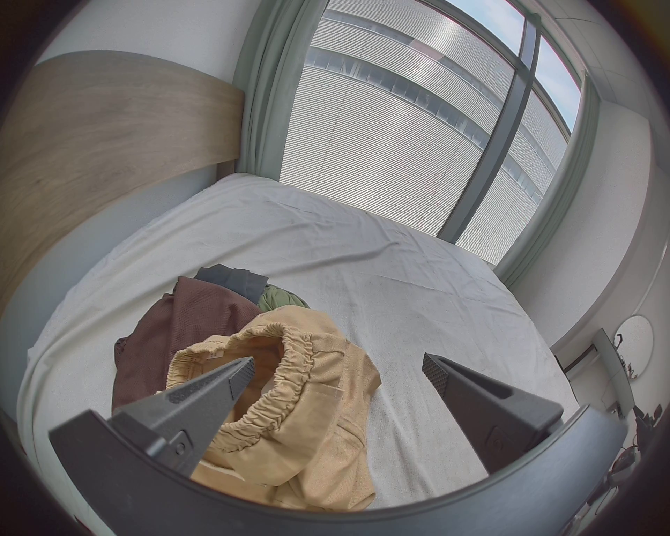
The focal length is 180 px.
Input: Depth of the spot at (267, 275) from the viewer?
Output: 39.5 cm, roughly.
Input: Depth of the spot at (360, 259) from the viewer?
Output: 58.5 cm, roughly.
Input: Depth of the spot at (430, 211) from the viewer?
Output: 126.3 cm, roughly.
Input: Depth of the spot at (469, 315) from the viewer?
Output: 54.9 cm, roughly.
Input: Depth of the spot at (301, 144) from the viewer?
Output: 95.7 cm, roughly.
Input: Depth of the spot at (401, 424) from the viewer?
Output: 23.6 cm, roughly.
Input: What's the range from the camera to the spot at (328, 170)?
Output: I'd estimate 106.1 cm.
